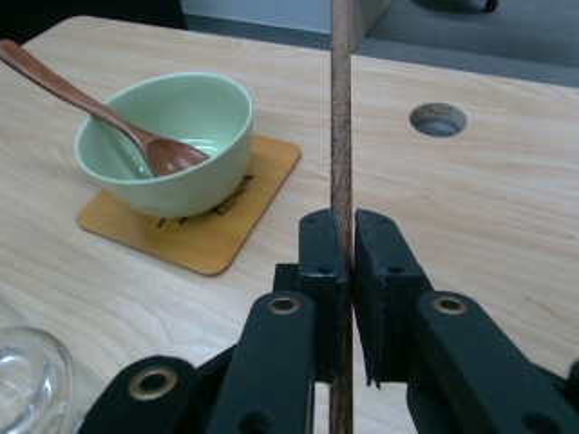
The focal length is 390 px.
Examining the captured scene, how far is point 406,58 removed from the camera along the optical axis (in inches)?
58.67

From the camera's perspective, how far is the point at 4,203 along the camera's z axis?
1.129 feet

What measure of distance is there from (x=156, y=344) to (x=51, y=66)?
0.422m

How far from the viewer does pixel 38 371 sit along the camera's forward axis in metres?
0.186

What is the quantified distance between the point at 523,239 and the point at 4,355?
0.298m

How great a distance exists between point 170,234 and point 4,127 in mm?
266

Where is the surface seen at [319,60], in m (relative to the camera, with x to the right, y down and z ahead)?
(0.033, -0.173, 0.431)

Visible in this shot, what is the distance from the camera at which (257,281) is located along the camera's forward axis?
0.263 m

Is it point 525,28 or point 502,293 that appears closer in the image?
point 502,293

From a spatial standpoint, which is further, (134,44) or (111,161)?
(134,44)

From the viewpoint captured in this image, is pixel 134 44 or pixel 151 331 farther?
pixel 134 44

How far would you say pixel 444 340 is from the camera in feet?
0.193

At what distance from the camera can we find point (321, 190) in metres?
0.307

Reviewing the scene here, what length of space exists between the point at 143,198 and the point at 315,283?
202mm

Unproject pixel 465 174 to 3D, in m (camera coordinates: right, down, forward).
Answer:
(0.138, -0.033, 0.299)

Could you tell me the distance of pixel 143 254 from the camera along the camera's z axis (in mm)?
290

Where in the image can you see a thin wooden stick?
(341, 118)

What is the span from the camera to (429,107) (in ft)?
1.173
